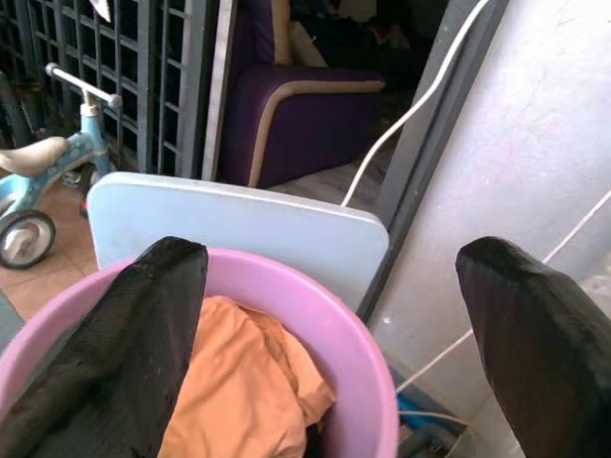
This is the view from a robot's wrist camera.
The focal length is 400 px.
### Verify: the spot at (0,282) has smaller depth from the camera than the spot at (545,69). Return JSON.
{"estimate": false}

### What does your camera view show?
It shows a pink tub with orange cloth inside, in front of a pale board, an open doorway and a small blue bike.

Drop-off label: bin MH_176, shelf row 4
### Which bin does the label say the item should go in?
Bin MH_176

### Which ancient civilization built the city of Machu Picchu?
The Inca built Machu Picchu.

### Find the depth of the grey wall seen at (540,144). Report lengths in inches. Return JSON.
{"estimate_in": 28.2}

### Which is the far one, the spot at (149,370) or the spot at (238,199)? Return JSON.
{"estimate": "spot at (238,199)"}

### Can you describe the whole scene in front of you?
I see a pink tub holding orange cloth, with a pale rounded board standing behind it and my two dark gripper fingers at the sides. Past the board there is a dark metal gate and a doorway showing purple upholstered furniture with beige trim. A small light blue ride-on bike is on the tiled floor to the left, and a pale wall is on the right.

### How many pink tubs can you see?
There is one pink tub.

